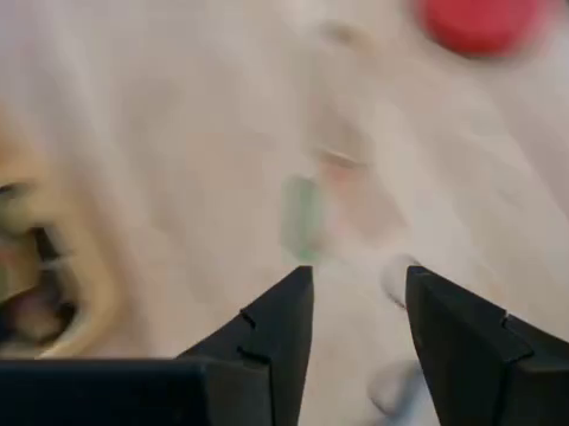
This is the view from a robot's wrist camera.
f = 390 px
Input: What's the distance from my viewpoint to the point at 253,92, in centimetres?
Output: 37.9cm
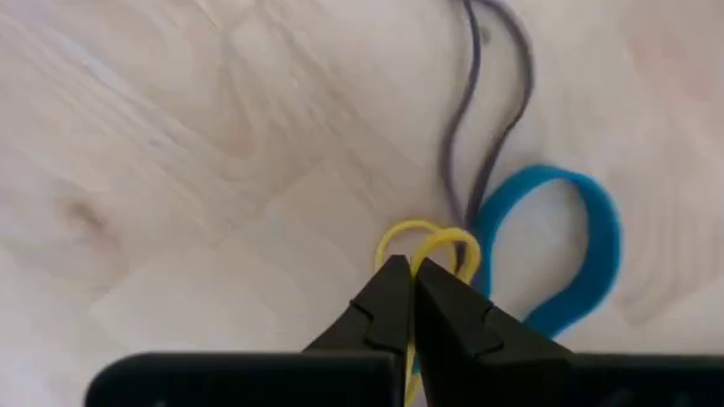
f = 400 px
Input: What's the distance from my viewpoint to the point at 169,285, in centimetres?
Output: 12.3cm
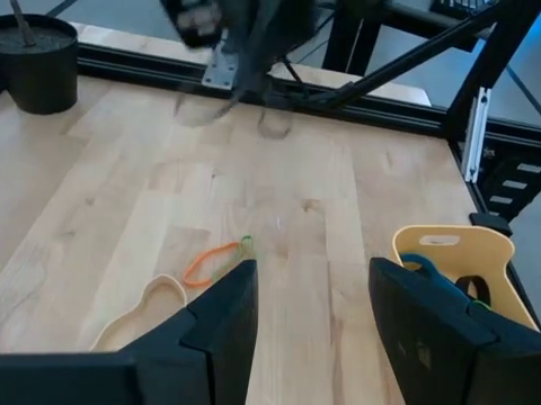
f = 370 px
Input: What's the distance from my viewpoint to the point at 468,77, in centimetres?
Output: 58.4cm
